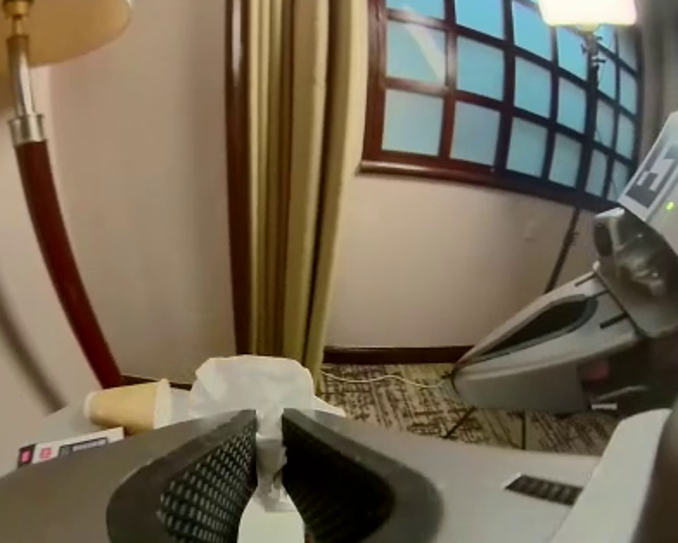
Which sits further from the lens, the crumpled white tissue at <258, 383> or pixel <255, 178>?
It's pixel <255, 178>.
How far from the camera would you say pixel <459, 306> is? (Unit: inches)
It's roughly 50.1in from the lens.
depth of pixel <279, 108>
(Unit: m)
The depth is 0.607m.
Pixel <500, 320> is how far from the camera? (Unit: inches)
It's 53.6in away.
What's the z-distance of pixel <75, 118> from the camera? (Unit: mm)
That's 428mm.
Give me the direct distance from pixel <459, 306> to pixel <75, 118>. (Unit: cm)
roughly 165.4cm
